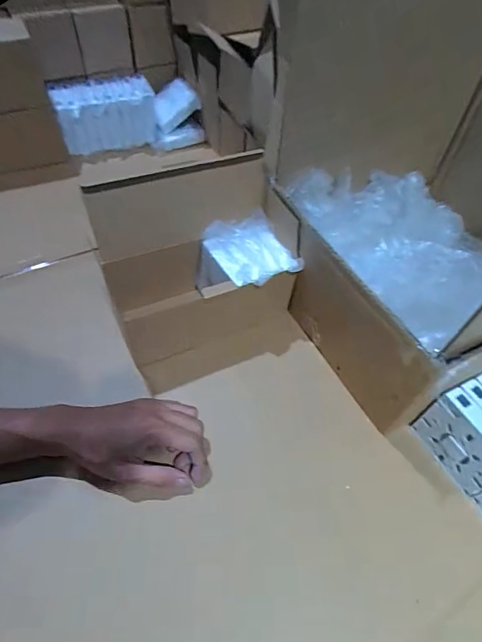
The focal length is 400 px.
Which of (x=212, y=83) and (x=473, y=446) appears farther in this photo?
(x=212, y=83)

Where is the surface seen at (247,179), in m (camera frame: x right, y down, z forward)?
(0.007, -0.166, 0.465)

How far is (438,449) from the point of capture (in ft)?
1.43

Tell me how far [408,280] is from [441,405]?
138 mm

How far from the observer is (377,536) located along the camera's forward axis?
40.2 cm

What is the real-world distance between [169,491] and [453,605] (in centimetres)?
27.8

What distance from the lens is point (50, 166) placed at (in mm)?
675

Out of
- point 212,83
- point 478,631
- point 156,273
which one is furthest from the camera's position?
point 212,83

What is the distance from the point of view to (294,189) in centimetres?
49.3

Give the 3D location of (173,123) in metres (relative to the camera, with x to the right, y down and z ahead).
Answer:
(-0.124, -0.365, 0.733)

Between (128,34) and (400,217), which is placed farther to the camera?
(128,34)

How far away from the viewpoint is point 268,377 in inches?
19.20

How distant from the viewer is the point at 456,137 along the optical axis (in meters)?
0.57

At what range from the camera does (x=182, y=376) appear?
49.4 cm

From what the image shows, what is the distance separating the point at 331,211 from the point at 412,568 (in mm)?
390

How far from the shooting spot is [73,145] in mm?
715

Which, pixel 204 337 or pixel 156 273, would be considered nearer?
pixel 204 337

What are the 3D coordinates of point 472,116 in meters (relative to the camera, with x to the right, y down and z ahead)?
(0.312, -0.276, 0.535)

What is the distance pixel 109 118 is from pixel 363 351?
58.2 cm

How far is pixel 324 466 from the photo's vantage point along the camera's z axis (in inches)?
17.50

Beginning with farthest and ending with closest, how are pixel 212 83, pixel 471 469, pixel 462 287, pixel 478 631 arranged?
pixel 212 83 → pixel 462 287 → pixel 471 469 → pixel 478 631

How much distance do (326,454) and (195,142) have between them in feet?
2.01

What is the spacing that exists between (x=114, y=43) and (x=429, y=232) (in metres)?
0.62
